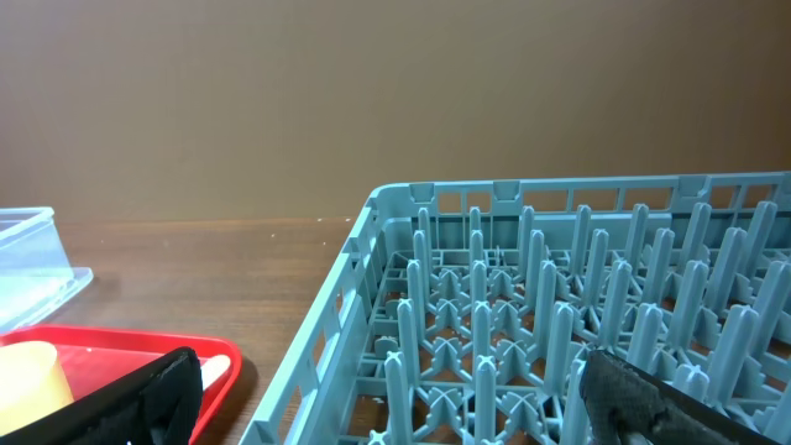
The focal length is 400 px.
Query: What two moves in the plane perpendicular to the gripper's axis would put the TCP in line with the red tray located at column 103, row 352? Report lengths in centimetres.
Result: left by 28.7 centimetres and down by 21.0 centimetres
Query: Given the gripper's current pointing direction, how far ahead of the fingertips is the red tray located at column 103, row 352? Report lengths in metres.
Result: approximately 0.229 metres
